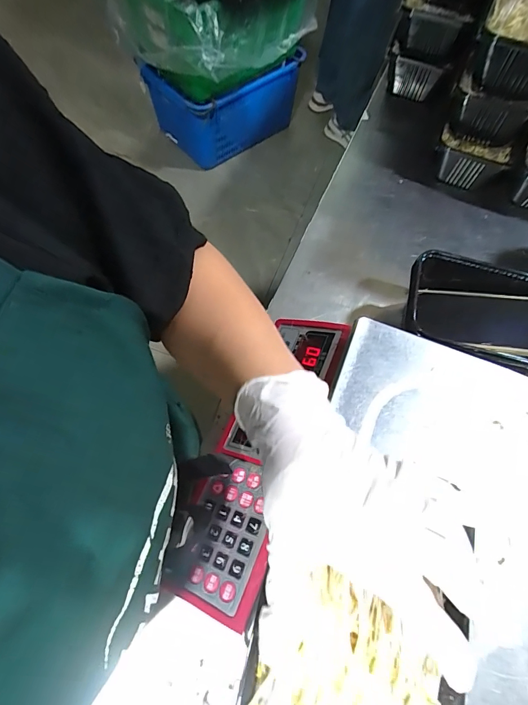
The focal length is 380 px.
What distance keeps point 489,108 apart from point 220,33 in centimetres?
115.5

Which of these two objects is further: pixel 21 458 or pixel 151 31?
pixel 151 31

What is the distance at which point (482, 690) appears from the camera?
0.25 metres

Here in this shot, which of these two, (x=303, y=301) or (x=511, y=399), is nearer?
(x=511, y=399)

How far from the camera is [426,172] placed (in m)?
0.61

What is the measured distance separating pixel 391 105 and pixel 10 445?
0.79 meters

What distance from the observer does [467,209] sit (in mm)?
590

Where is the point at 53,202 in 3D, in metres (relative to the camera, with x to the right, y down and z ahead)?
(-0.100, -0.071, 0.186)

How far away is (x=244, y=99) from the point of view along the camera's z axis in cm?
160.4

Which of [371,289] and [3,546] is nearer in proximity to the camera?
[3,546]

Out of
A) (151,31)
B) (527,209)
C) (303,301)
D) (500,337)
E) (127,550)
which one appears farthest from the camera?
(151,31)

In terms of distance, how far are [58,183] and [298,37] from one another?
1.73 m

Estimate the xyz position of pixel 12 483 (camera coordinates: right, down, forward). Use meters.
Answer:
(-0.104, 0.055, 0.155)

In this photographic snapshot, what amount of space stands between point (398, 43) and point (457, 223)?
32.1cm

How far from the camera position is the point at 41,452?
165mm

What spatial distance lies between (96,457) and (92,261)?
0.327 feet

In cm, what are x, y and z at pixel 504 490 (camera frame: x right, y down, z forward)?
(20.5, 11.8, 30.8)

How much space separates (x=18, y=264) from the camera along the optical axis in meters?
0.16

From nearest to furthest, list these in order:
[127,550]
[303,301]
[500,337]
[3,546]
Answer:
[3,546]
[127,550]
[500,337]
[303,301]

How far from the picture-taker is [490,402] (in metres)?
0.35

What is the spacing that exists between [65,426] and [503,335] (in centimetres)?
45.9

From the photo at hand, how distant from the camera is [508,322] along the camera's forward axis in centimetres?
44.3

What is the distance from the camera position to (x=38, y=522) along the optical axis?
15.8 centimetres
